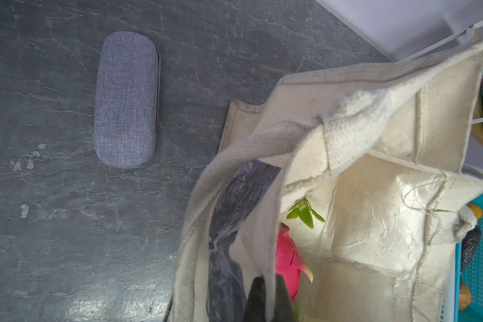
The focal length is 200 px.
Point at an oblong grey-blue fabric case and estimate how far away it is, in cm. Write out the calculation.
Location: (128, 71)
Endpoints: (122, 168), (131, 32)
Apparent size = √((131 - 122)² + (168 - 32)²) = 136 px
Real size ≈ 15.8 cm
Distance from the camera = focal length · real size / apparent size = 200 · 15.8 / 136 = 23.2 cm
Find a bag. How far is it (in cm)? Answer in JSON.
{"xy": [355, 136], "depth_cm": 8.8}
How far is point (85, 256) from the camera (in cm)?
24.2
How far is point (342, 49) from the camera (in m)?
0.47
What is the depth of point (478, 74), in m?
0.11
